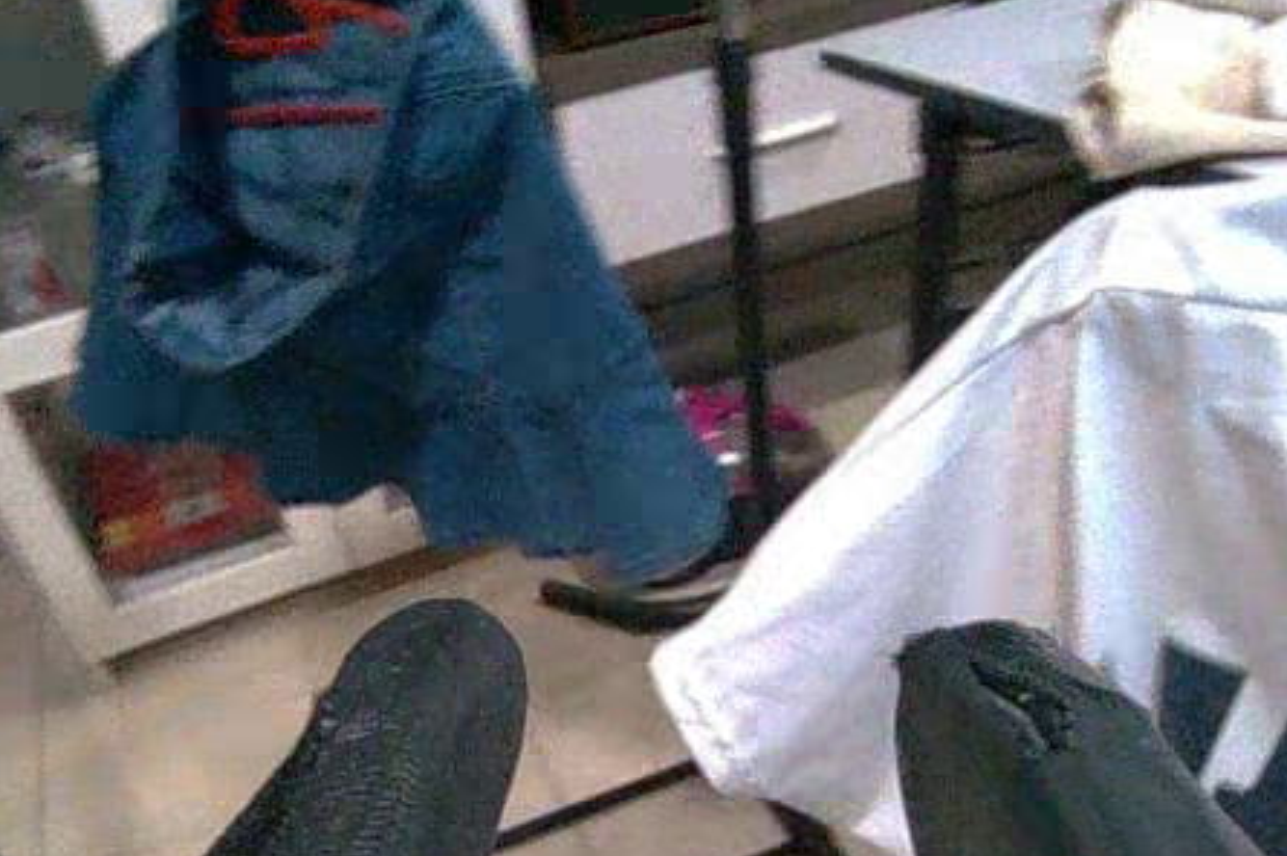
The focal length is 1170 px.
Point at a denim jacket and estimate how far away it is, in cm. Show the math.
Location: (432, 365)
Endpoints: (179, 5), (448, 543)
Apparent size = sqrt((448 - 179)^2 + (543 - 5)^2) = 602 px
Real size: about 38.7 cm
Distance from the camera = focal length * real size / apparent size = 1170 * 38.7 / 602 = 75.2 cm
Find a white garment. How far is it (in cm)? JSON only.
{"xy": [1216, 446], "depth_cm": 31.6}
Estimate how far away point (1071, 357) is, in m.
0.333
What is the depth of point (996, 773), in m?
0.077
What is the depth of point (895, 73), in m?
0.767
